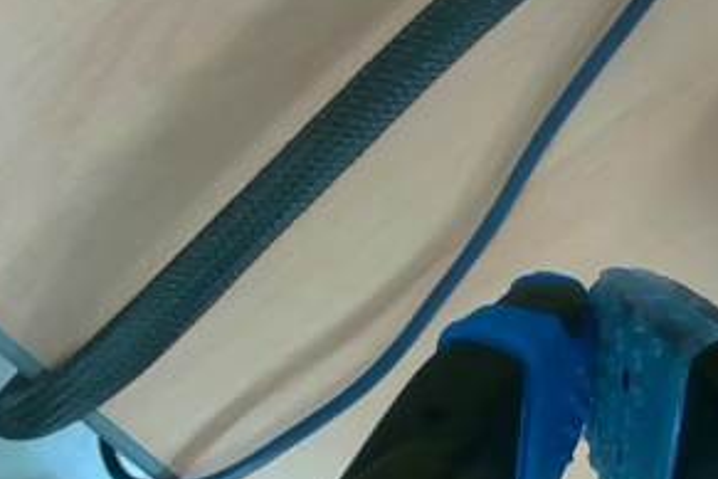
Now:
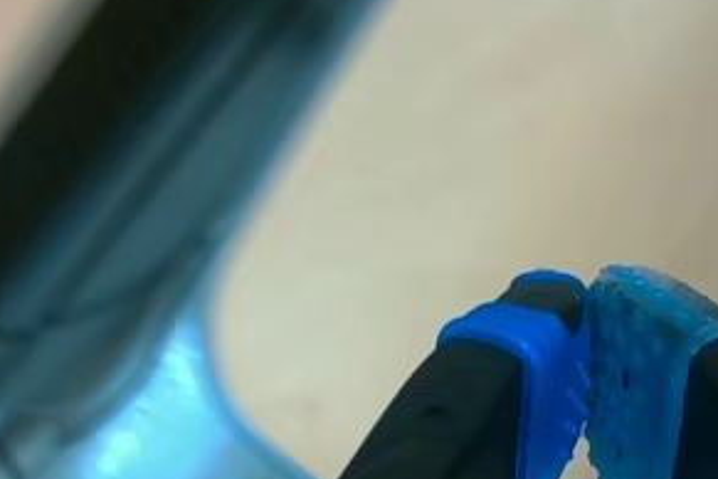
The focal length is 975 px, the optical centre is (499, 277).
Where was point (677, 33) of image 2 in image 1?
out of view
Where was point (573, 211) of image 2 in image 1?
out of view
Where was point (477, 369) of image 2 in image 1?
on the gripper
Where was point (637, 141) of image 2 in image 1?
out of view
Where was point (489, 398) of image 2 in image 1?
on the gripper
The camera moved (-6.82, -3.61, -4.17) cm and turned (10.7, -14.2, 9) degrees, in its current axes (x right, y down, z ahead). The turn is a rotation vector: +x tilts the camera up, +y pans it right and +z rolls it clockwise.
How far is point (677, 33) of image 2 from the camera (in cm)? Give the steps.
In image 1: out of view, so can't triangulate
Depth by eye ≈ 29.4 cm
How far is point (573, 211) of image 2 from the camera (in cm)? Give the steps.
In image 1: out of view, so can't triangulate
Depth by eye ≈ 30.3 cm
